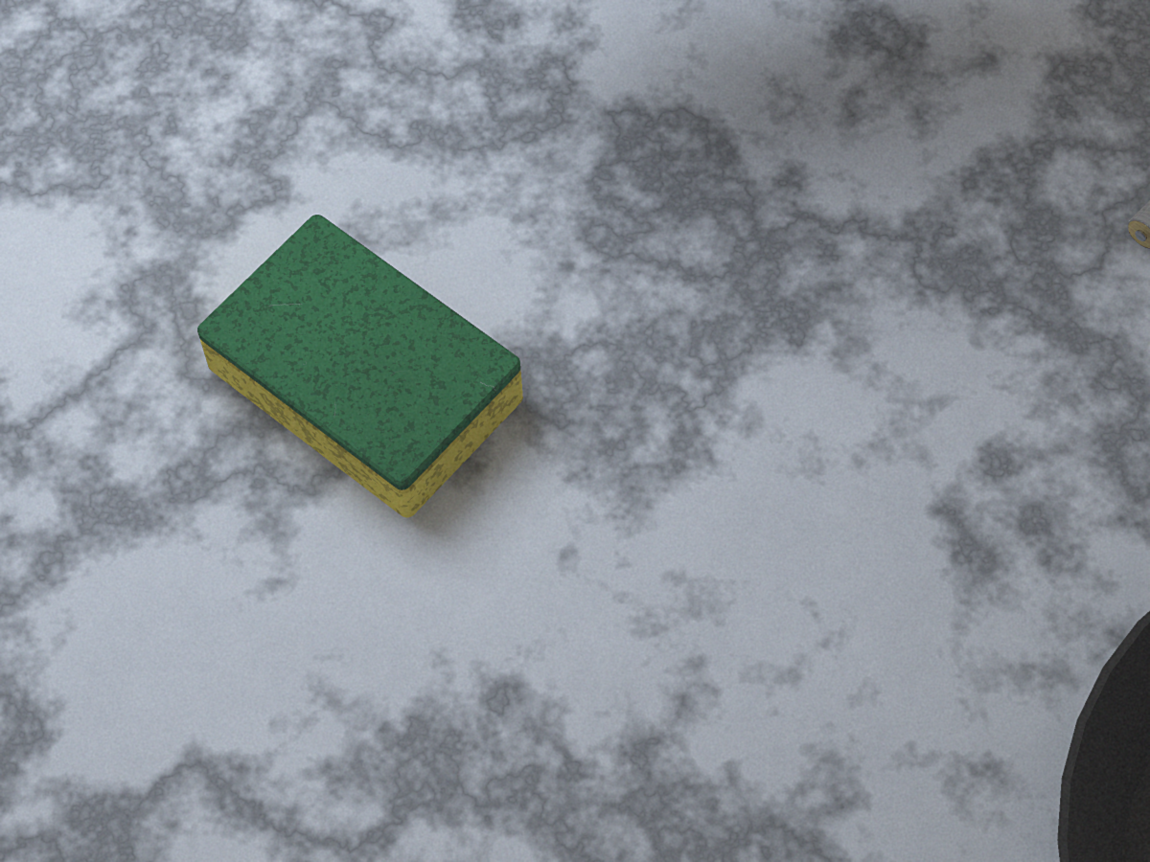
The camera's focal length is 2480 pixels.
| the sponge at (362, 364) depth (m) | 0.890 |
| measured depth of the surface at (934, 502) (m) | 0.893 |
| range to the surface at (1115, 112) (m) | 0.970 |
